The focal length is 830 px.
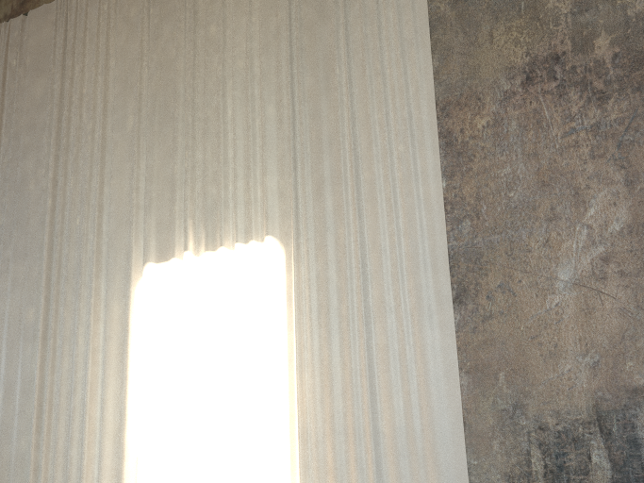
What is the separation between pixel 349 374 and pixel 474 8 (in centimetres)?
398

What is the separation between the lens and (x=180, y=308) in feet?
29.9

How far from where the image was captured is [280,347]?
27.4 ft

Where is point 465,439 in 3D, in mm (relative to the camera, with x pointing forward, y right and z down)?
(7370, 1293, 1779)

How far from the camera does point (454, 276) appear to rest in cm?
793

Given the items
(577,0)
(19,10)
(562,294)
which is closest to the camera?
(562,294)

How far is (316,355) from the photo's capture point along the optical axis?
26.7 ft

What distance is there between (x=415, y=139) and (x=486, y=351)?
2.28 metres

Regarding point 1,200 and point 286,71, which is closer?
point 286,71

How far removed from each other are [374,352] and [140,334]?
9.63ft

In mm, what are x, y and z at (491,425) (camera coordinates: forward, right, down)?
(7307, 1513, 1642)

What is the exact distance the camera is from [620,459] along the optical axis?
22.1 feet

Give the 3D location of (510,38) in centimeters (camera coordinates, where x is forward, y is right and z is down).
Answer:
(850, 186, -200)

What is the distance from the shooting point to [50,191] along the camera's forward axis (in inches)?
415

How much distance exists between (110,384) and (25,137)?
3.92 metres

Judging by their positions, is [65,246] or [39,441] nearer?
[39,441]

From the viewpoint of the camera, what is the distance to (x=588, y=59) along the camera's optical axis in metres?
8.05

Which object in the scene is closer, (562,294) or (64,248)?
(562,294)

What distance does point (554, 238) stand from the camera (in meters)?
7.62

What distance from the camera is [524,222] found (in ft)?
25.6

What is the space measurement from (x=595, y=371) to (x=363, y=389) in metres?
2.08

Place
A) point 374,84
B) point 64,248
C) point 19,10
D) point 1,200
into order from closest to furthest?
point 374,84
point 64,248
point 1,200
point 19,10

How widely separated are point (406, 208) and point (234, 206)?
2035 millimetres
